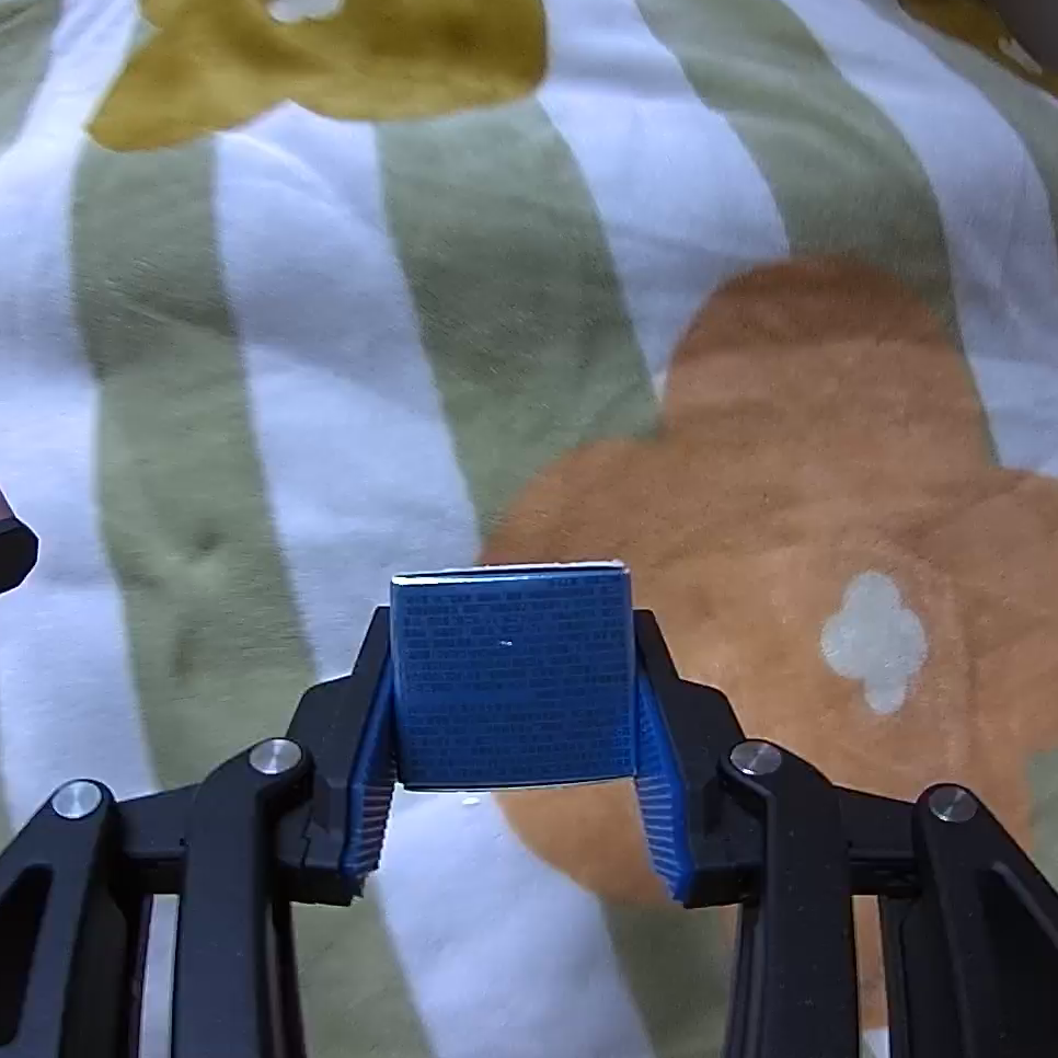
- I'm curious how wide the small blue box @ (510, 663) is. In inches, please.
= 1.4
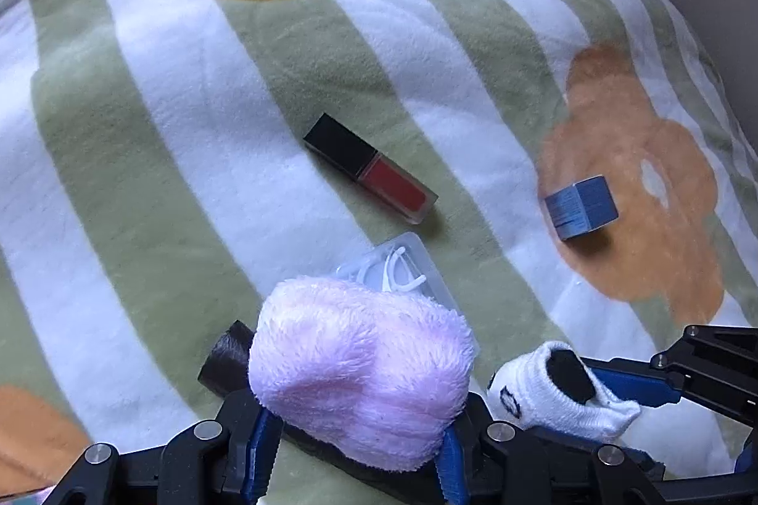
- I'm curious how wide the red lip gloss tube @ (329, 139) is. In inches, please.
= 0.8
